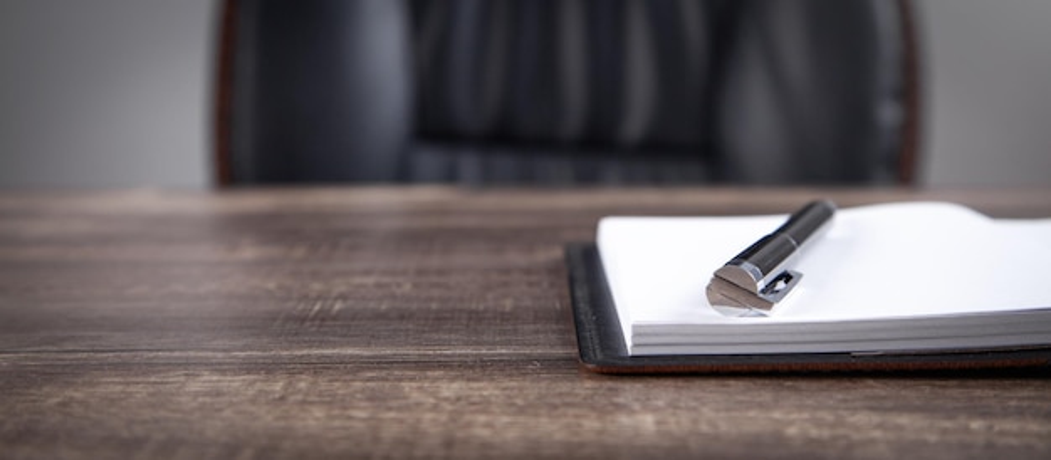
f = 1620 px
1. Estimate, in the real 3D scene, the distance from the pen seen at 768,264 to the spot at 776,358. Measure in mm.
44 mm.
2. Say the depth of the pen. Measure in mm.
573 mm.
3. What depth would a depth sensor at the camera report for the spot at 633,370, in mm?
536 mm.
